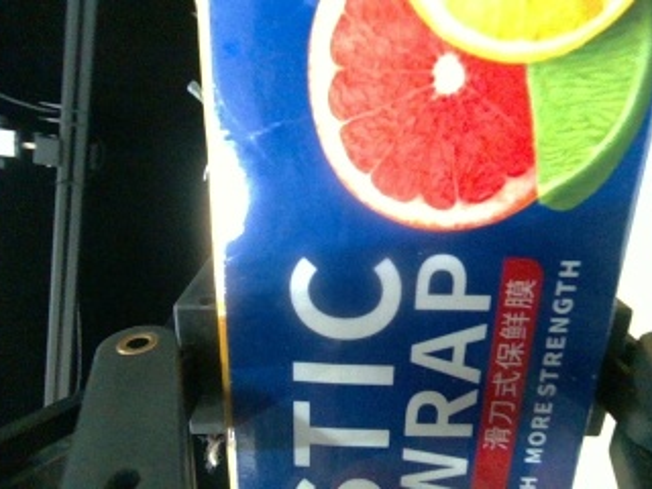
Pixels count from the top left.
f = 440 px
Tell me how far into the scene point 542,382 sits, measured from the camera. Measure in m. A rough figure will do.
0.07

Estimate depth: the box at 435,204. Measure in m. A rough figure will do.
0.06

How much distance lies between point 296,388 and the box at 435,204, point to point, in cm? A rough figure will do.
4

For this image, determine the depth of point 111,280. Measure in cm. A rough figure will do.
84

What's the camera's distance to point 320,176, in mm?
62

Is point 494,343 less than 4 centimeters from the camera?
no

